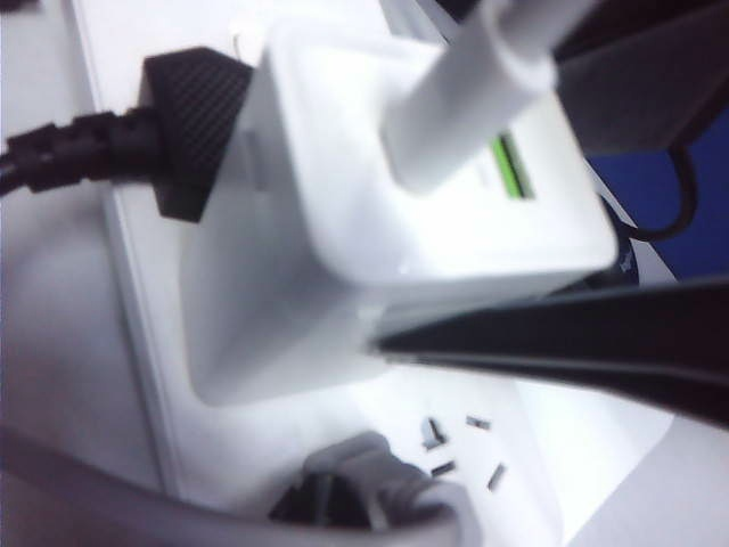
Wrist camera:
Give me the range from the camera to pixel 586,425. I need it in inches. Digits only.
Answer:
7.8
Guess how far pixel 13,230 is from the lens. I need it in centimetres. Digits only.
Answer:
11.0
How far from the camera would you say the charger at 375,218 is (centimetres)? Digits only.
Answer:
5.2
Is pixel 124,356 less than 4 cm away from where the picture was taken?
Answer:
No.
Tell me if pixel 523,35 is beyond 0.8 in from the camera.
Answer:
Yes.
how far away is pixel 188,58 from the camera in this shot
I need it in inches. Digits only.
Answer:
4.0
